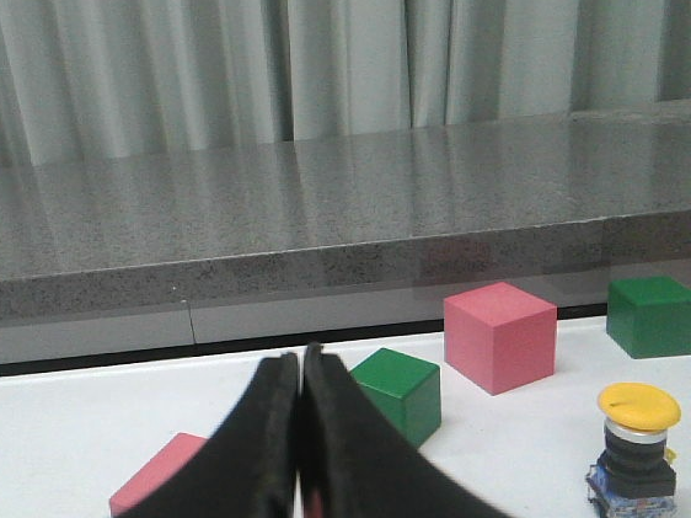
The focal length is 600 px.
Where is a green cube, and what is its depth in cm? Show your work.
Location: (400, 383)
Edge pixels: (375, 352), (440, 421)
Apparent size = √((440 − 375)² + (421 − 352)²) = 95 px
Actual size ≈ 6.5 cm
Depth = focal length × actual size ÷ apparent size = 600 × 6.5 ÷ 95 = 41.1 cm
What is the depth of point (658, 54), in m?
1.05
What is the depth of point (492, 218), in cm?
55.7
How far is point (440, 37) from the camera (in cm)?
105.9
